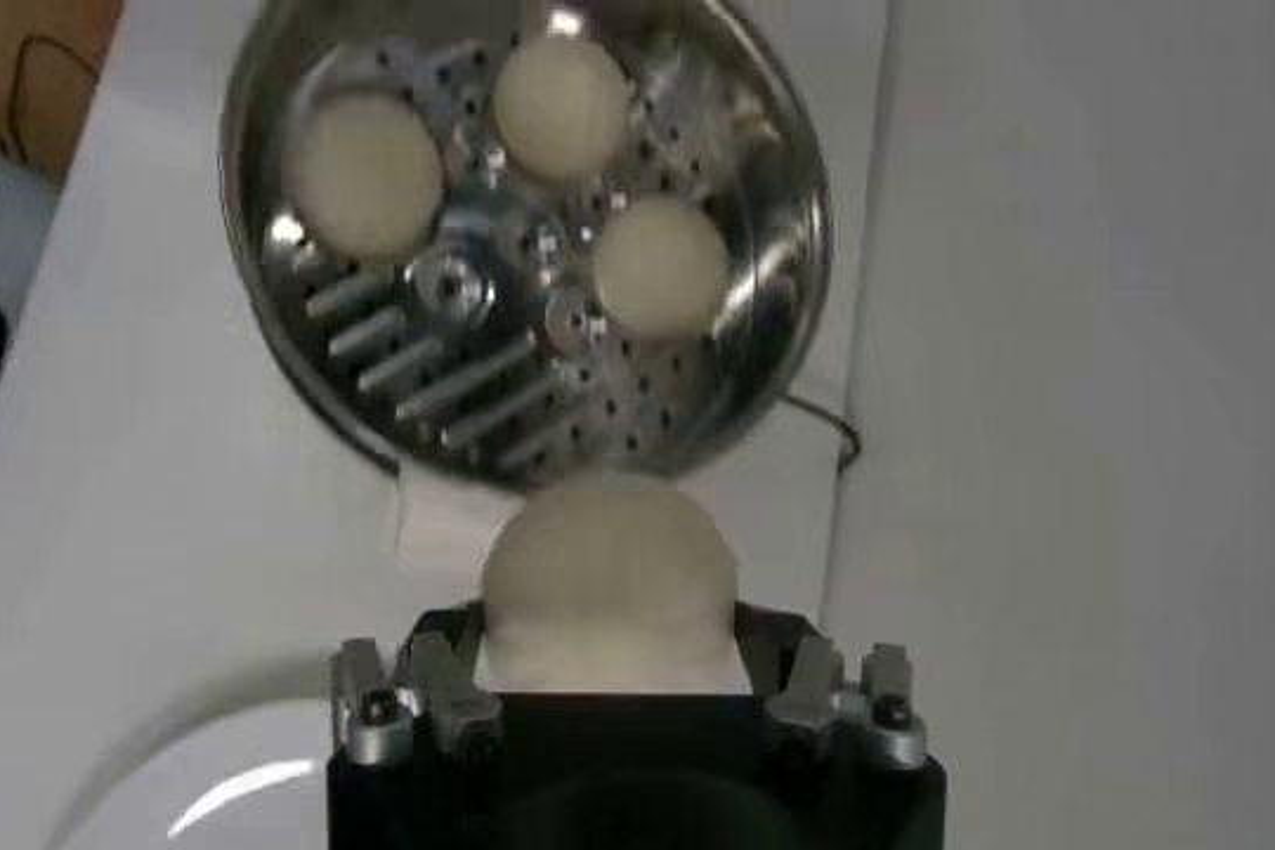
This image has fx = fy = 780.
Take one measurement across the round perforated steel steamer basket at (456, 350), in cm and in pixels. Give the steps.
True size ≈ 27.8 cm
Edge pixels: (232, 244), (827, 244)
Size in pixels = 827 - 232 = 595 px
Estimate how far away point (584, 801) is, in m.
0.130
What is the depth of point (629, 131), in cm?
45.4
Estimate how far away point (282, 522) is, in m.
0.512
